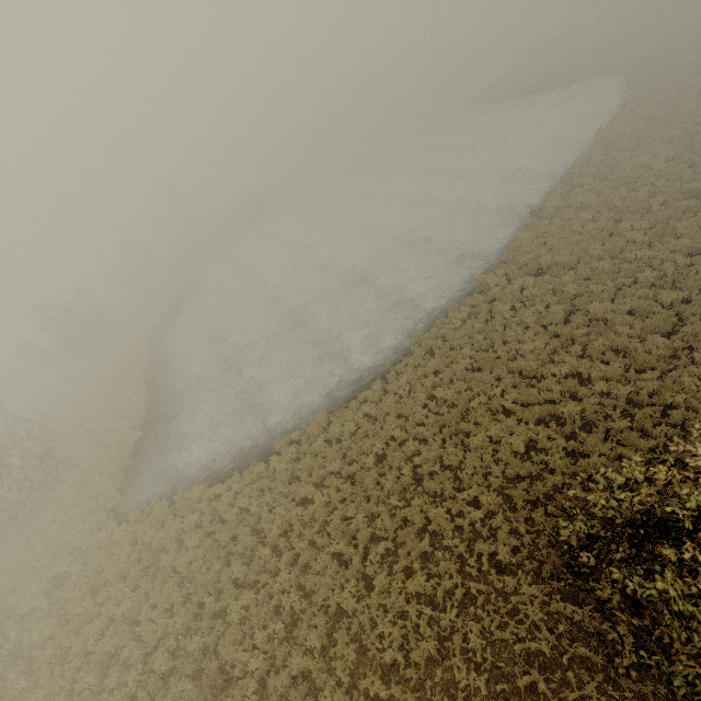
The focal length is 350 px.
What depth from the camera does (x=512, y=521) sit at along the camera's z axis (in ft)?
32.9

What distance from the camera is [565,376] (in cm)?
1269

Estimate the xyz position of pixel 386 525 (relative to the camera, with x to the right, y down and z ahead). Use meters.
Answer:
(1.08, 5.32, 10.67)

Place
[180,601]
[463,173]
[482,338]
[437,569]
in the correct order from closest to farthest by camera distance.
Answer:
[437,569] < [180,601] < [482,338] < [463,173]

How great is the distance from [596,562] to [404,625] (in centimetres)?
513

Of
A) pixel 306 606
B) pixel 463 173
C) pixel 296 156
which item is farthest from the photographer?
pixel 296 156

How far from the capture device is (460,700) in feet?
25.5

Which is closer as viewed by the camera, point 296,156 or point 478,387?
point 478,387

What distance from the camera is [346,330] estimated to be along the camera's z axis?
20.8 m

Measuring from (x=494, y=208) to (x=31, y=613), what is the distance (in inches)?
1273

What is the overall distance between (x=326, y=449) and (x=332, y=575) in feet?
14.1

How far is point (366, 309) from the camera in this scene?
21.6 m

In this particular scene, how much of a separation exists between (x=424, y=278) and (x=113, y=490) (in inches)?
800

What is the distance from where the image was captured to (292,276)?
97.6 feet

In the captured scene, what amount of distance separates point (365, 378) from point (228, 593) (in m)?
9.69

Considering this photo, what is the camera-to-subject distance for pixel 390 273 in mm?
23719

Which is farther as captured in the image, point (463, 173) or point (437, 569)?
point (463, 173)

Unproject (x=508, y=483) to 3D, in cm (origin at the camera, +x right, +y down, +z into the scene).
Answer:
(488, 410, 1080)

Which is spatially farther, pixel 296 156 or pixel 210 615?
pixel 296 156

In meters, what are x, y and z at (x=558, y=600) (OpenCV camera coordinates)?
(5.00, 6.03, 8.45)
